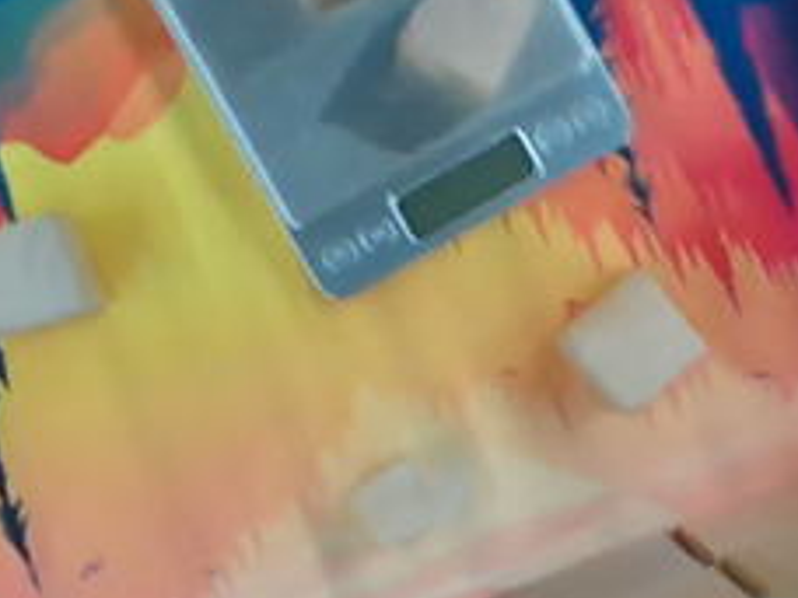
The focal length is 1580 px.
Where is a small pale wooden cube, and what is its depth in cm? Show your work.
Pixel: (470, 22)
Opposite edges: (420, 2), (516, 53)
Span in the image = sqrt((516 - 420)^2 + (53 - 2)^2) = 109 px
Physical span: about 2.9 cm
Depth = focal length * physical span / span in the image = 1580 * 2.9 / 109 = 42.0 cm
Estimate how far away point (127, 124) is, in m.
0.47
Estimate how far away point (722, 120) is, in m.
0.48
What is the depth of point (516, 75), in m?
0.46
